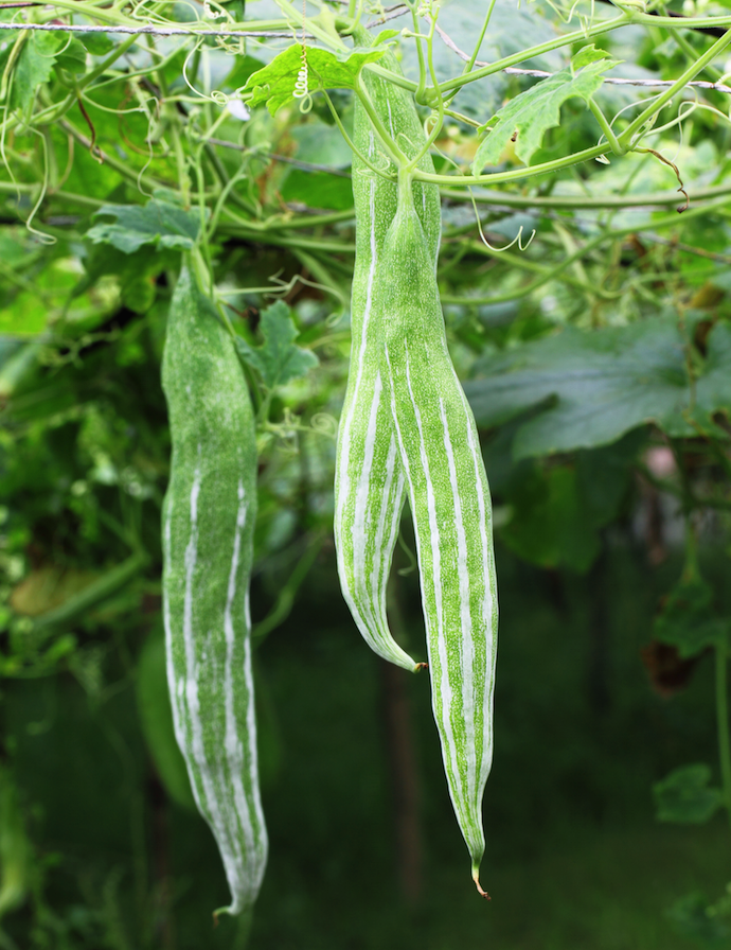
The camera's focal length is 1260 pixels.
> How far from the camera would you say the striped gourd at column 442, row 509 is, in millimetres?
659 millimetres.
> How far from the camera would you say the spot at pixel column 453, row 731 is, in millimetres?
654 millimetres.
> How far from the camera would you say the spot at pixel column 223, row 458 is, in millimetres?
778 millimetres.
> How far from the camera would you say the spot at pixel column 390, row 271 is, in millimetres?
670 millimetres.
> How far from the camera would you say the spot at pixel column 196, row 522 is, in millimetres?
775 millimetres.
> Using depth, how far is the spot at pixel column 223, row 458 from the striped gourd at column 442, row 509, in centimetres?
17.7 centimetres.
